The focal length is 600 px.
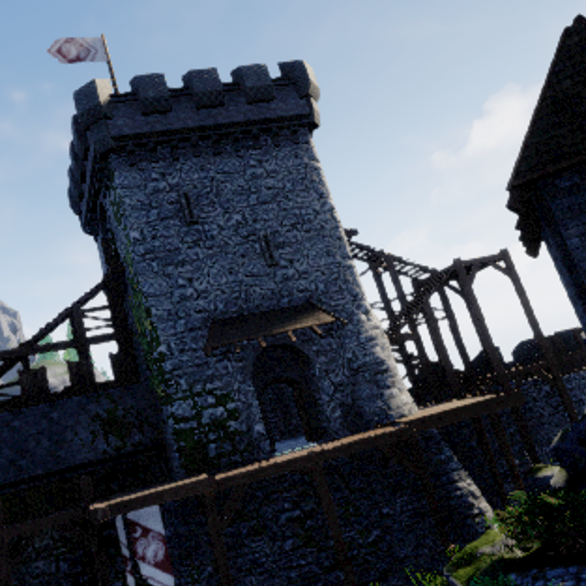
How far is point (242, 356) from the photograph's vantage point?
2480 centimetres

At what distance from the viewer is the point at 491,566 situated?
653 inches

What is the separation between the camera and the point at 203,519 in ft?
71.4

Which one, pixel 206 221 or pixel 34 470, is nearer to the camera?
pixel 34 470

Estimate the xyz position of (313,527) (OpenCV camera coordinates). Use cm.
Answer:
(49, 856, 2337)

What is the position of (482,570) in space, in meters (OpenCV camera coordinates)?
(4.41, 6.78, 16.59)

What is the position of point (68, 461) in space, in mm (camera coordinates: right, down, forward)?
(-8915, 6615, 22746)

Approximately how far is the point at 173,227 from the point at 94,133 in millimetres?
5433

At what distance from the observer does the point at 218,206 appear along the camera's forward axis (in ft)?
86.0

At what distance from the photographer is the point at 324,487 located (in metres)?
21.7

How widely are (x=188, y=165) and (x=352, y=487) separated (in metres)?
14.9

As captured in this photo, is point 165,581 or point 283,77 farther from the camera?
point 283,77

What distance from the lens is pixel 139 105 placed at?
25.5 metres

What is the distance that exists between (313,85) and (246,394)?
49.6 ft

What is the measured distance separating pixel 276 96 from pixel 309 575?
20289 mm

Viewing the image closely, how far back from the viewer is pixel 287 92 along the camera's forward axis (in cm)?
2868

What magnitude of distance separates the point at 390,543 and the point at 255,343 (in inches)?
349

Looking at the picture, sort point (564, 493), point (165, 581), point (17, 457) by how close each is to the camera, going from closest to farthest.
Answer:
point (564, 493) → point (165, 581) → point (17, 457)

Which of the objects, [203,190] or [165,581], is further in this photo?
[203,190]

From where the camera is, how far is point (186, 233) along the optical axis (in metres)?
25.3

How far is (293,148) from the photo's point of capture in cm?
2851

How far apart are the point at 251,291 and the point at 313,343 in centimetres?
340

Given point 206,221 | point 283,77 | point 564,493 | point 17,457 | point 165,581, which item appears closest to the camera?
point 564,493
